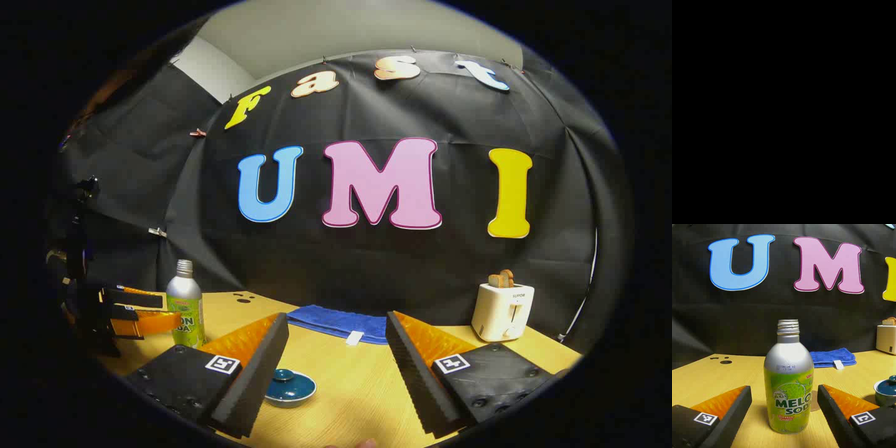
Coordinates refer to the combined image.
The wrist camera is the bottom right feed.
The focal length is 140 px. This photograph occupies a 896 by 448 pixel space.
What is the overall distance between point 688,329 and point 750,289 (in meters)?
0.36

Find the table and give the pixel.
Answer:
(682,382)

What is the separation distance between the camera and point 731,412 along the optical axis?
0.291 feet

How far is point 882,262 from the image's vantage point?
0.49m

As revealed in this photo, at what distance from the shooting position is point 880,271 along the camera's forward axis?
0.49 metres

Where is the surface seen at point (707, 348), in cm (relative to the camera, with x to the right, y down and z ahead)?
(-36.1, 7.3, 56.5)

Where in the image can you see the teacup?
(892, 390)

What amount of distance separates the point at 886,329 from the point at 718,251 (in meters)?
0.89

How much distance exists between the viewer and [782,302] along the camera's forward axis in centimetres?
51.6

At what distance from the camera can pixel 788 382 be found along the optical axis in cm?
14.4

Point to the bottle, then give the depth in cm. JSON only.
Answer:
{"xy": [788, 379], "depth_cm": 14.4}

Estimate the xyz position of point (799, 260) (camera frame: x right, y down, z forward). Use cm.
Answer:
(6.2, -35.0, 47.4)

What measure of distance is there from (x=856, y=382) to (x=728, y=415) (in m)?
0.36

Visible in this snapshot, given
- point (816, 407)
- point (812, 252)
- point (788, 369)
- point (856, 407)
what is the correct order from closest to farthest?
point (856, 407)
point (788, 369)
point (816, 407)
point (812, 252)

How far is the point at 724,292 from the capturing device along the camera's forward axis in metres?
0.50

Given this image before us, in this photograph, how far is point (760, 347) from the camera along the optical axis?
1.857ft

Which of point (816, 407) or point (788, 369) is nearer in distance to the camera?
point (788, 369)

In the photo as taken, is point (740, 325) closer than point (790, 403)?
No

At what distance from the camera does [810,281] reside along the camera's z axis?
48.7cm

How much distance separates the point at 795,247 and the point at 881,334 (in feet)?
2.05
